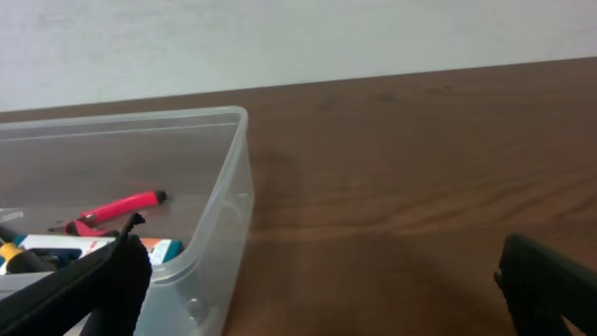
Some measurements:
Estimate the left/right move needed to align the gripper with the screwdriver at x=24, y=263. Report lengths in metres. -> left 0.212 m
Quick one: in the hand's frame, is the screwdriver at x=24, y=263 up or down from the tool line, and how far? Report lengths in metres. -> down 0.121 m
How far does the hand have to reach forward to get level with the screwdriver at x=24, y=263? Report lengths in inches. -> approximately 4.8 in
